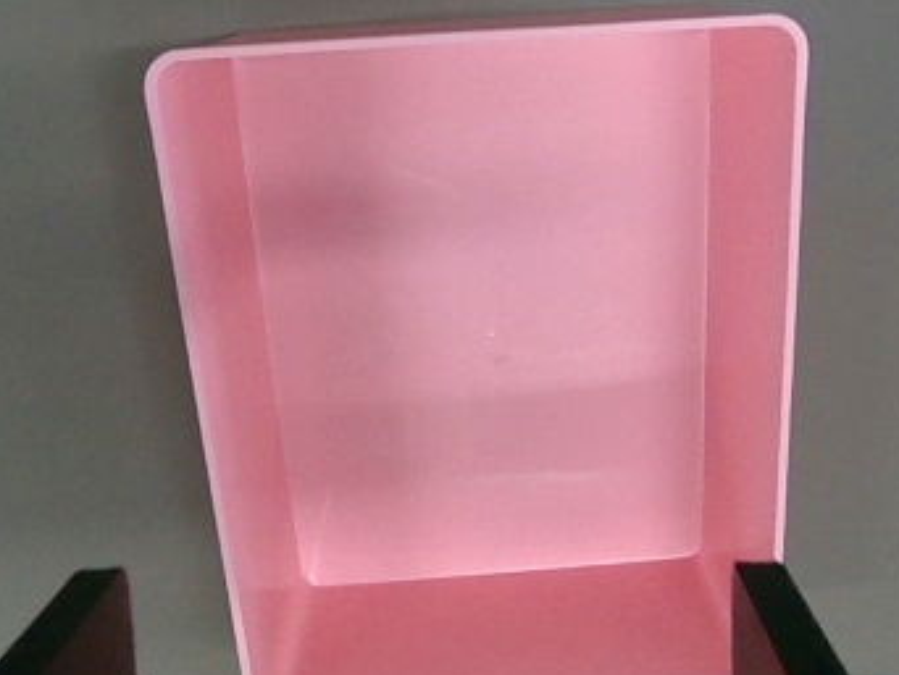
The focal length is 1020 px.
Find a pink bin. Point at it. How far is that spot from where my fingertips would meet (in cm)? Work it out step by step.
Where the fingertips would meet: pixel (433, 581), depth ≈ 16.4 cm
Pink bin: pixel (484, 258), depth ≈ 49.5 cm
Ahead = object depth - fingertip depth = 49.5 - 16.4 = 33.1 cm
Right of the fingertips ≈ 0.3 cm
Down from the fingertips ≈ -3.7 cm
Total distance = sqrt(ahead^2 + right^2 + down^2) = sqrt(33.1^2 + 0.3^2 + (-3.7)^2) = 33.3 cm
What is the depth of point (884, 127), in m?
0.483
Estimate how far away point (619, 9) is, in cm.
45.8
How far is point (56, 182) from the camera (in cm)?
47.1
